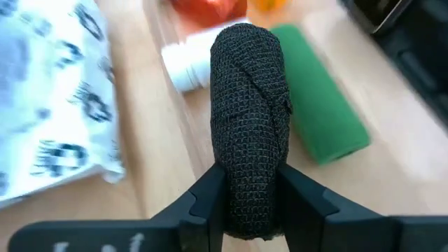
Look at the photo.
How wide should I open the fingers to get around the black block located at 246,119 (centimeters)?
It's about 3.6 cm across.
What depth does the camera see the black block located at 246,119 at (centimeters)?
Looks like 9.8 cm.
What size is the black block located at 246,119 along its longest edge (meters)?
Roughly 0.099 m.
